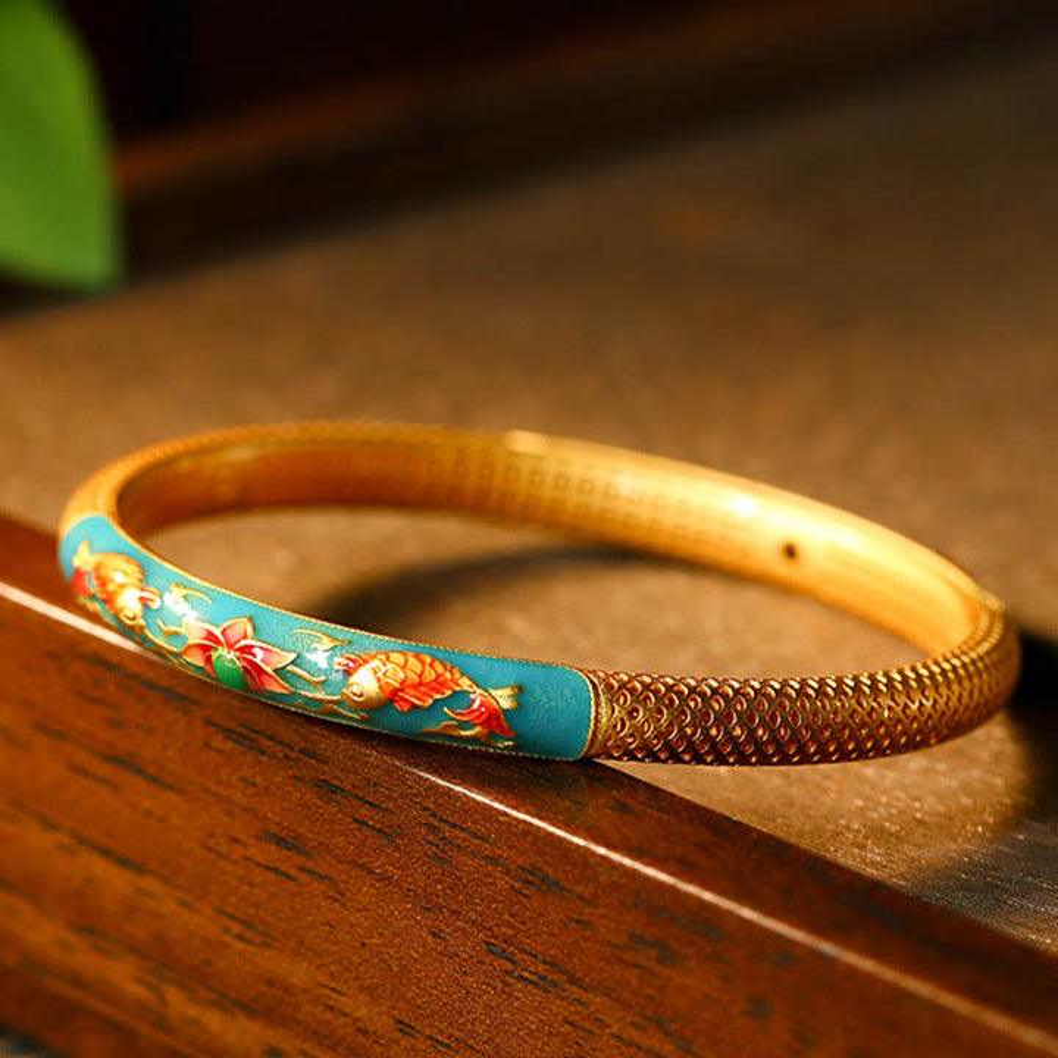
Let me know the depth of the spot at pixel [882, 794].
Close to 17.9 cm.
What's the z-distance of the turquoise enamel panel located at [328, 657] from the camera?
The depth is 15.8 cm.
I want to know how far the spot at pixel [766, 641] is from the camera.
20.8 cm from the camera.
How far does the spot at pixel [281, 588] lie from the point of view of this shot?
20.7 cm or so.
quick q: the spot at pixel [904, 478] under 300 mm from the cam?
yes
